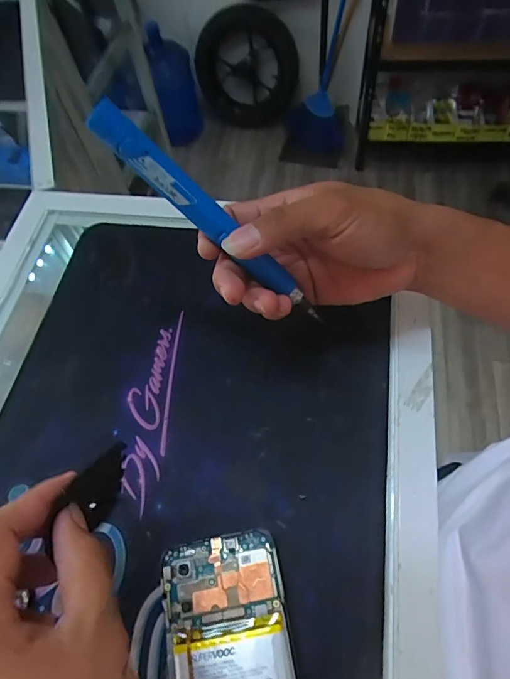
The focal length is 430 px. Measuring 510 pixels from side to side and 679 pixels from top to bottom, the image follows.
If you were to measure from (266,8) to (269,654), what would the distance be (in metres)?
1.77

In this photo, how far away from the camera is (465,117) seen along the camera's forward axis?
5.598 ft

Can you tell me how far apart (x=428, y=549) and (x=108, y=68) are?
1.71m

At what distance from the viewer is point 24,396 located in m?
0.35

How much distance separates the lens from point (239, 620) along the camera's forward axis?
257 millimetres

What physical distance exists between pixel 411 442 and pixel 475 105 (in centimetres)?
200.9

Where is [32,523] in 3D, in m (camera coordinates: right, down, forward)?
(-0.098, 0.081, 0.190)

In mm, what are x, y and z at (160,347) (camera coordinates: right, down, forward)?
(-78, 6, 358)

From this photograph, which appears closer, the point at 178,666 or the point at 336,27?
the point at 178,666

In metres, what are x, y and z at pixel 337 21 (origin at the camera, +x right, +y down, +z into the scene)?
(0.249, -0.963, 1.309)

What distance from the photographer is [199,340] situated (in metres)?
0.35

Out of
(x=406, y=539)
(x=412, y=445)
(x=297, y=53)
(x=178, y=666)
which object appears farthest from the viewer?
(x=297, y=53)

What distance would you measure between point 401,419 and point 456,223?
14.2cm

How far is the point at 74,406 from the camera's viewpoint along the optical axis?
34.2 centimetres

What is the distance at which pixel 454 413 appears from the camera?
141.1 centimetres

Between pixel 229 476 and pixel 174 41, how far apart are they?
1703mm

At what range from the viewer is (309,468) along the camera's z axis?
0.30 metres

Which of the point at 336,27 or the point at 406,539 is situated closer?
the point at 406,539

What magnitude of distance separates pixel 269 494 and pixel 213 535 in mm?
45

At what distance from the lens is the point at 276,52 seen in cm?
162.9

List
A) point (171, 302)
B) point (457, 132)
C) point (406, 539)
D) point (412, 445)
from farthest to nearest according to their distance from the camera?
point (457, 132)
point (171, 302)
point (412, 445)
point (406, 539)

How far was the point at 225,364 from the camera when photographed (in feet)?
1.13

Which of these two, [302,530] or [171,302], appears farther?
[171,302]
